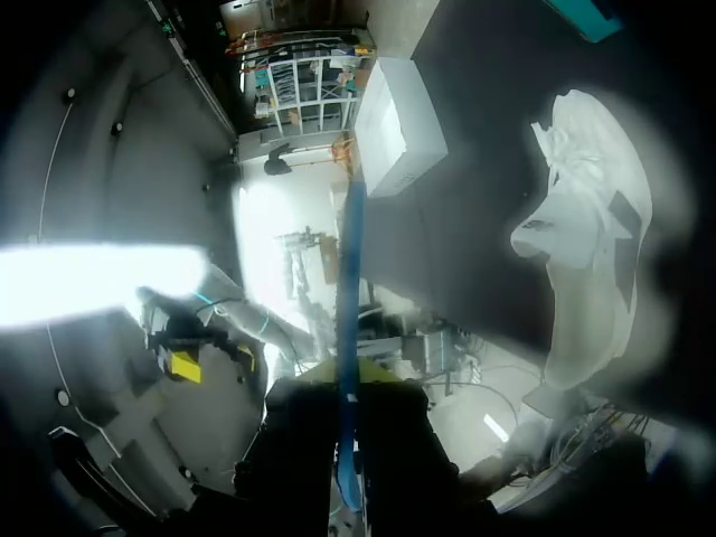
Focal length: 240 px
Tell me how far into the scene the spot at x=502, y=149 sits, measured from the camera. Roughly is fine. Spell it out. Answer: Twenty-seven centimetres.
What's the z-distance of the spot at x=175, y=252 from the camera? Roughly is fine. Spell it out. Answer: Two hundred eighty-four centimetres.
Which one is closer up, the spot at x=422, y=313 or the spot at x=385, y=72? Answer: The spot at x=385, y=72.
In this picture, how far from the camera is the spot at x=437, y=236? Roughly is fine. Spell it out. Answer: Fifty-six centimetres.
How far is the spot at x=272, y=200 from me, looking through this camera? Roughly is fine. Spell it out. Answer: Four hundred fifty-three centimetres.
The spot at x=262, y=235: more than 300 centimetres from the lens or not? Answer: Yes.
